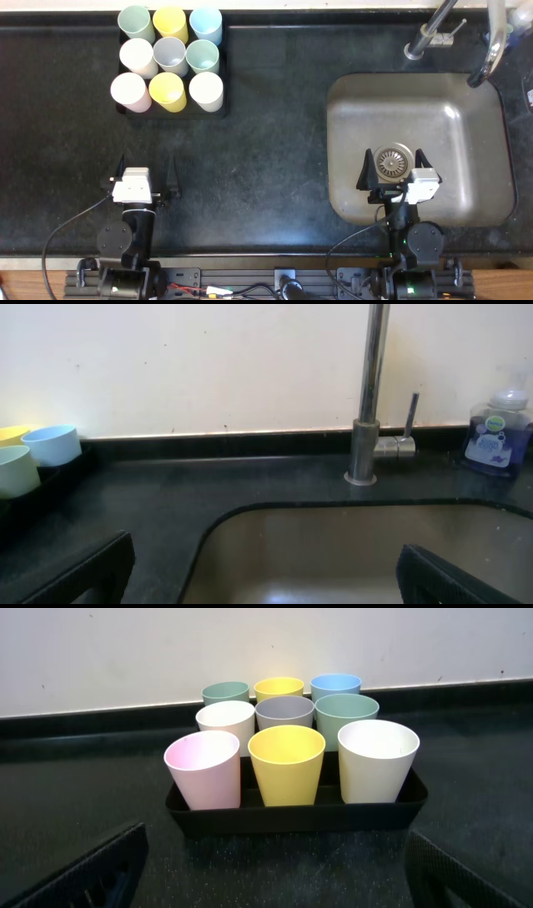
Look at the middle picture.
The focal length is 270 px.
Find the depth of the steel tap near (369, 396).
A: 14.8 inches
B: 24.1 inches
A
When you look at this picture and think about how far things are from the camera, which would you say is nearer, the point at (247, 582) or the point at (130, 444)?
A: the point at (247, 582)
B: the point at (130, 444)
A
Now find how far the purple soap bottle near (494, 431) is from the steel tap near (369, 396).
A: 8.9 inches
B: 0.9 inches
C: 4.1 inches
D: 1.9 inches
A
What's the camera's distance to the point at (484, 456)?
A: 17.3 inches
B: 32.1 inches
A
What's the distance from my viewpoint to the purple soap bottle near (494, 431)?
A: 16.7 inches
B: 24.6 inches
A
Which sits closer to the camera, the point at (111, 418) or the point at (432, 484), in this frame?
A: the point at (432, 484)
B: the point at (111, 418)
A
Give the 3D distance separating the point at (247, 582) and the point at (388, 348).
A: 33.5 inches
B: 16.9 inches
B
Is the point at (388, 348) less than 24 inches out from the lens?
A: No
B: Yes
B
